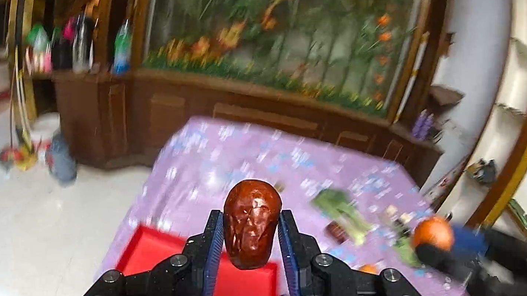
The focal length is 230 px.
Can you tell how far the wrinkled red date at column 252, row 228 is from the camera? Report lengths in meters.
About 0.107 m.
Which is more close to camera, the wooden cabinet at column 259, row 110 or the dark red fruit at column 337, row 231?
The dark red fruit.
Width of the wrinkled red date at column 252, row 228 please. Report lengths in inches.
About 1.1 in.
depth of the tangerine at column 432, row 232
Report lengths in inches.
About 3.7 in.
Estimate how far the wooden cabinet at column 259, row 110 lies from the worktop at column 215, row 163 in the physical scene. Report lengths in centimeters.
About 88.5 cm.
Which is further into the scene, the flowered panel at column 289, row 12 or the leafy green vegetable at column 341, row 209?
The flowered panel.
